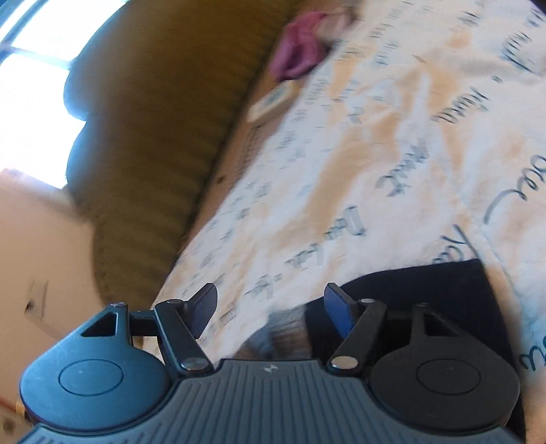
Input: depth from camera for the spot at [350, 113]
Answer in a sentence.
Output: From where the picture was taken, the spot at [350, 113] is about 0.199 meters away.
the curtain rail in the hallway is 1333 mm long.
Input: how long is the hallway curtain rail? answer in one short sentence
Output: the hallway curtain rail is 1333 mm long.
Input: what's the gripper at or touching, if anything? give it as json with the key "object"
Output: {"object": "dark cloth"}
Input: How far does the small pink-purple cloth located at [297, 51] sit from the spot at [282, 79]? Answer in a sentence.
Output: The straight-line distance between the spot at [282, 79] and the small pink-purple cloth located at [297, 51] is 0.098 meters.
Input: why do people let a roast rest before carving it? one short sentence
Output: resting helps the meat hold on to its juices when it's cut.
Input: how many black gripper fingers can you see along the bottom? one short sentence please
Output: there are two black gripper fingers.
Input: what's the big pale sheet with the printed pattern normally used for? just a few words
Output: covering a bed
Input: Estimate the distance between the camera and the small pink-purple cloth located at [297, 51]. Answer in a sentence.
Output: The depth of the small pink-purple cloth located at [297, 51] is 0.491 meters.
